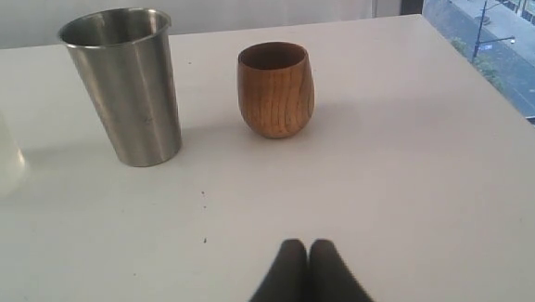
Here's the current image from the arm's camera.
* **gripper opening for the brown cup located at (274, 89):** 8 centimeters
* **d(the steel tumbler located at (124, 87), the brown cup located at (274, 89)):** 13 centimeters
